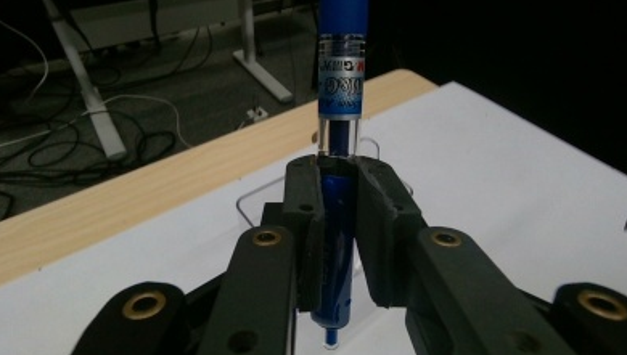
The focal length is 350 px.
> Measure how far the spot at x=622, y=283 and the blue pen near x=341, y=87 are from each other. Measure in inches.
Just about 15.0 in.
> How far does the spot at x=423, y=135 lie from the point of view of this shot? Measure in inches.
18.4 in.
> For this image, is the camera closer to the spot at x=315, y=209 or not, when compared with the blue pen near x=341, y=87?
Yes
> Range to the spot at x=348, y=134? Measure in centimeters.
It's about 11.7 cm away.
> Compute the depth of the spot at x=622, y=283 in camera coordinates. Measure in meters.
It's about 0.328 m away.
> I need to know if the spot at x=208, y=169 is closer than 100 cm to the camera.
Yes
